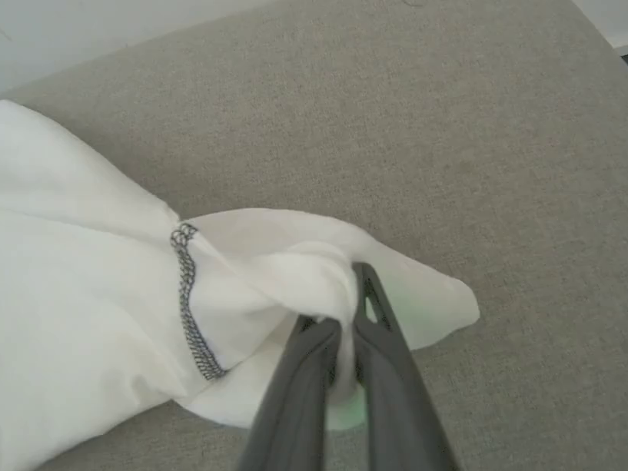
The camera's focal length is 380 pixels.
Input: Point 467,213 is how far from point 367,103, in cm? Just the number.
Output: 10.3
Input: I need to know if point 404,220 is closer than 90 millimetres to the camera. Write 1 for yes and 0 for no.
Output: 0
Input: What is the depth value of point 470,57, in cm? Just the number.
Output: 25.8
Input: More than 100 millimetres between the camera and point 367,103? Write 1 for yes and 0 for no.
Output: 1
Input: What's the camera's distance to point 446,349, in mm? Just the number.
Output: 179
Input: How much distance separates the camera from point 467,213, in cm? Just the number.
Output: 20.6
